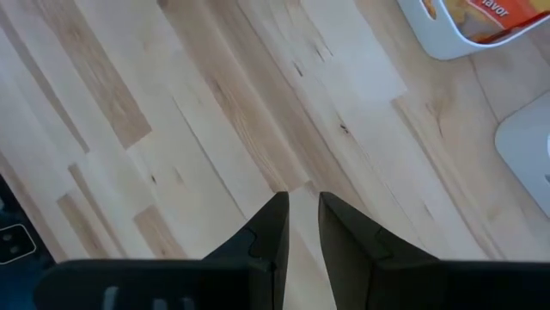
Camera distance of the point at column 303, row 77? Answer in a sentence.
The point at column 303, row 77 sits 29 cm from the camera.
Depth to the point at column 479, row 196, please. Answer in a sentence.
In this image, the depth of the point at column 479, row 196 is roughly 27 cm.
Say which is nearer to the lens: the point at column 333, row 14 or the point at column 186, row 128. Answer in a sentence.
Of the point at column 333, row 14 and the point at column 186, row 128, the shallower in depth is the point at column 333, row 14.
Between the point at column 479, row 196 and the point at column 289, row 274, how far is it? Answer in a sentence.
Going straight from the point at column 289, row 274 to the point at column 479, row 196 covers 21 cm.
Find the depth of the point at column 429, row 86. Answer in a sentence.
Seen from the camera, the point at column 429, row 86 lies at a depth of 27 cm.
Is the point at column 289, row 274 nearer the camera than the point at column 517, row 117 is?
nope
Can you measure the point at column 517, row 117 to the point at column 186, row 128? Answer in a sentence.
As the crow flies, the point at column 517, row 117 to the point at column 186, row 128 is 33 cm.
